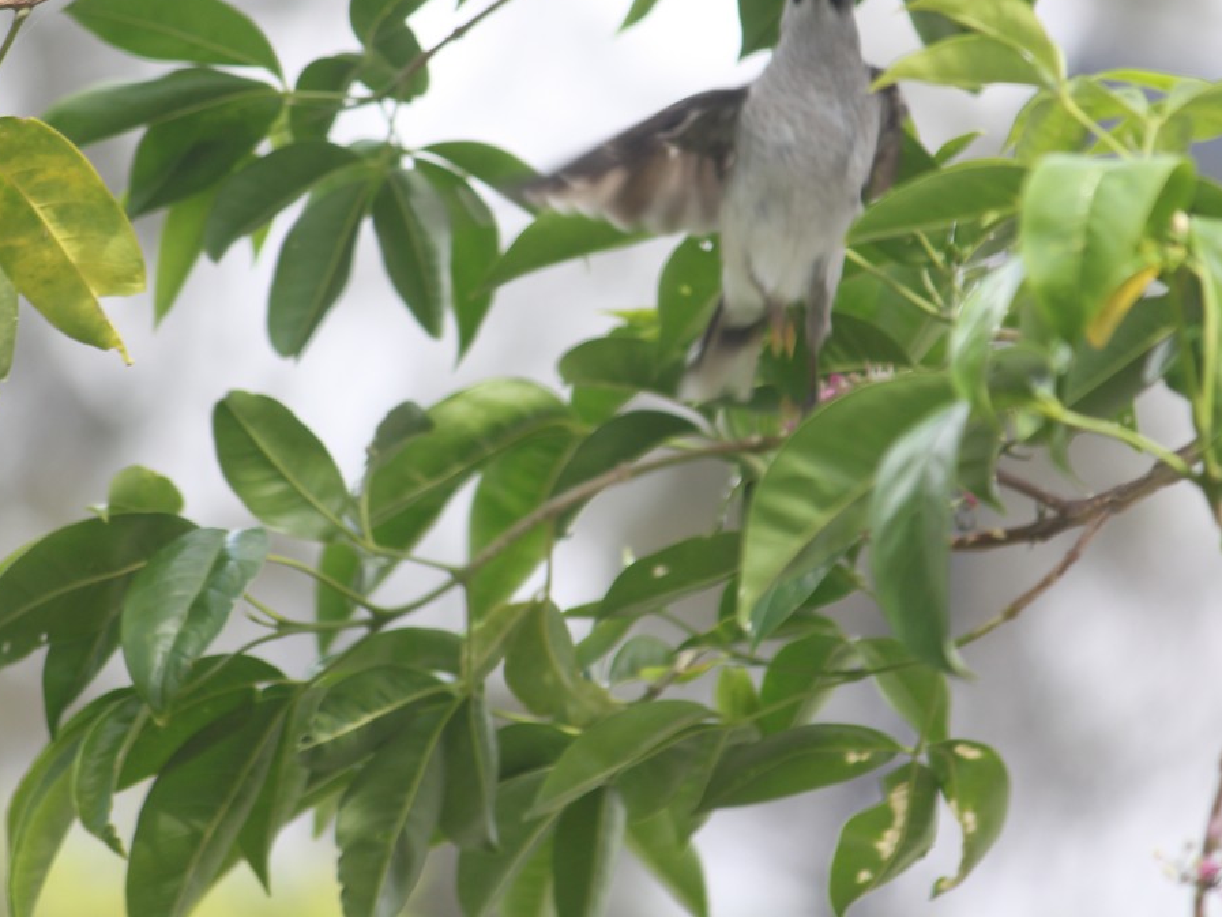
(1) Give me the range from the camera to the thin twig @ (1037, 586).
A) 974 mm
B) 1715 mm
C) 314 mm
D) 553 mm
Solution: A
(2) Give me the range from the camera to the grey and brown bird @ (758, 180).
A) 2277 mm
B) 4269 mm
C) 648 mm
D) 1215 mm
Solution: D
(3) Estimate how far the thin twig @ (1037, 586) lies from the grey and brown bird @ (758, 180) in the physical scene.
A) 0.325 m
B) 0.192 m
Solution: A
